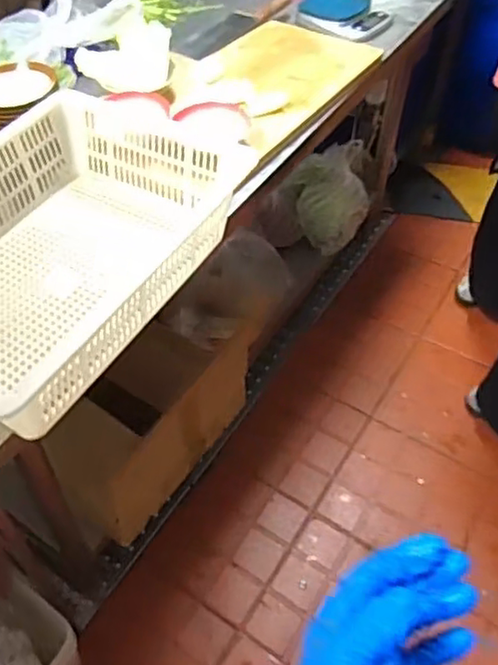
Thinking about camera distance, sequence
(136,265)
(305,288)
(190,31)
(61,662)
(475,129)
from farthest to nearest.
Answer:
(475,129)
(305,288)
(190,31)
(61,662)
(136,265)

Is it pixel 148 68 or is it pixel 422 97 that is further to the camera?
pixel 422 97

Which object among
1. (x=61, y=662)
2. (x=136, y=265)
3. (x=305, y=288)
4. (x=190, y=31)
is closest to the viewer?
(x=136, y=265)

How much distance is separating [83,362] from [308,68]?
0.757m

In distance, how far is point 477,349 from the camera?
167.8 centimetres

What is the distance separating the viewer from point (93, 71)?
1.096 m

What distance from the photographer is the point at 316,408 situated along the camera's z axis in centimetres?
160.6

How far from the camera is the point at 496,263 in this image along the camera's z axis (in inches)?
62.52

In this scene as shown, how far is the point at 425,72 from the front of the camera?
202.1 cm

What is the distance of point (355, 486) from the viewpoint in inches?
58.48

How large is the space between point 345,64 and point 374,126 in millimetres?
661

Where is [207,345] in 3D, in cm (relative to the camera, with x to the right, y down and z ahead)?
(-9.5, 2.6, 144.6)

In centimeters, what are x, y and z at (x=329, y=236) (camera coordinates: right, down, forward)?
(20.0, -24.6, 164.5)

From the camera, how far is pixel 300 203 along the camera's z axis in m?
1.657

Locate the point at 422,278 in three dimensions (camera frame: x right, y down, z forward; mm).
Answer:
(470, -156, 1833)

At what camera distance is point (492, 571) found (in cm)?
136.6

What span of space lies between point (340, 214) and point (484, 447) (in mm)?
622

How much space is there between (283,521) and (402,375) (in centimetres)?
48.0

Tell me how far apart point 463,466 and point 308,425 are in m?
0.340

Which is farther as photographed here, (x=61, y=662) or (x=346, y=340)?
(x=346, y=340)

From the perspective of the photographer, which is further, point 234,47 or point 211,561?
point 211,561

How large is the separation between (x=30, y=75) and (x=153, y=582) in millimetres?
1009

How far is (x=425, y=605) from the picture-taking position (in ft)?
1.346
